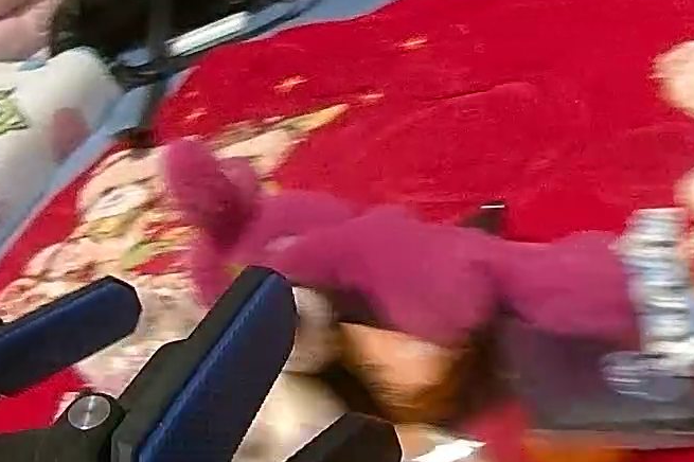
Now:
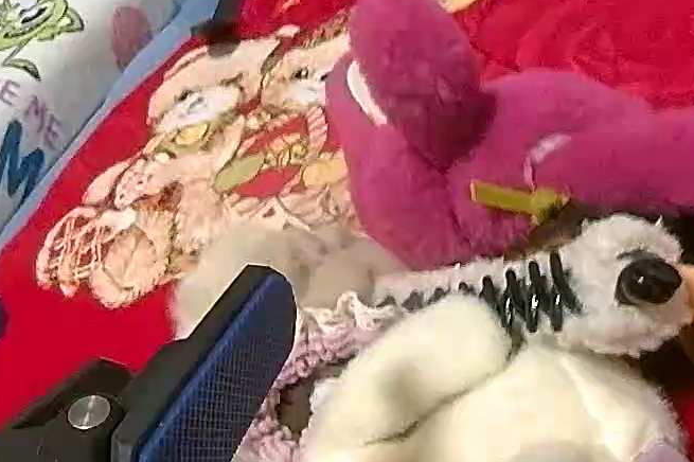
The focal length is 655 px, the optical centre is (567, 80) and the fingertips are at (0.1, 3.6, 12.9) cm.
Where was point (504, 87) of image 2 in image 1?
[266, 201]
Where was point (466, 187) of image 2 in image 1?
[234, 270]
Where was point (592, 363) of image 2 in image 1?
[292, 379]
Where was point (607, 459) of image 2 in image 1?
[281, 436]
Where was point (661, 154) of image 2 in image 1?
[339, 250]
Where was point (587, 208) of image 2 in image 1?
[298, 284]
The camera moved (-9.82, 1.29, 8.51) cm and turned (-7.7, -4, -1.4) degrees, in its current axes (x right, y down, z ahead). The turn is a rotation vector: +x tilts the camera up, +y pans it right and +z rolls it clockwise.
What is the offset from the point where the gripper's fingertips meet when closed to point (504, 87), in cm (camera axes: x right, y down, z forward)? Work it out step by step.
Same point in image 1: (266, 201)
Lens distortion: too large to triangulate
Depth by eye ≈ 19.0 cm
Right of the camera = (x - centre x) * depth / focal length = (504 - 567) * 19.0 / 655 = -1.8 cm
Down from the camera = (y - centre y) * depth / focal length = (87 - 80) * 19.0 / 655 = 0.2 cm
From the fingertips = (right, down, depth) - fingertips = (-1.8, 0.2, 19.0) - (0.1, 3.6, 12.9) = (-1.9, -3.4, 6.1) cm
Between the fingers? no
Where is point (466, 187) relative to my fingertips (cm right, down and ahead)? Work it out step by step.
Same point in image 1: (234, 270)
Lens distortion: too large to triangulate
Depth by eye ≈ 17.8 cm
Right of the camera = (x - centre x) * depth / focal length = (466 - 567) * 17.8 / 655 = -2.7 cm
Down from the camera = (y - centre y) * depth / focal length = (187 - 80) * 17.8 / 655 = 2.9 cm
From the fingertips = (right, down, depth) - fingertips = (-2.7, 2.9, 17.8) - (0.1, 3.6, 12.9) = (-2.8, -0.7, 4.9) cm
Between the fingers? no
